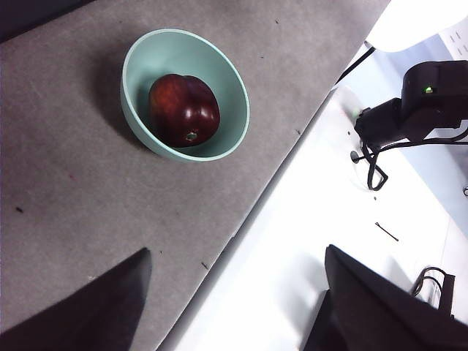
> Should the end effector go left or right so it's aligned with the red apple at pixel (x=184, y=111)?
Left, no doubt.
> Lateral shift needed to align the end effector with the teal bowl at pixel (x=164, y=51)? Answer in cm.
It comes to 6.9 cm to the left.
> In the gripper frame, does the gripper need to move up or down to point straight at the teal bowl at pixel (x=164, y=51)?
Shift up.
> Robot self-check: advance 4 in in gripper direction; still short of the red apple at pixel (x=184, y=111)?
yes
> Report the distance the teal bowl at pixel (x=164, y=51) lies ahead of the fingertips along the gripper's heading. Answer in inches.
Still 8.7 in.
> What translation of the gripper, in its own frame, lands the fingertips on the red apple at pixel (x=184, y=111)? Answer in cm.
You'd move 4.7 cm to the left, 2.4 cm up and 17.7 cm forward.
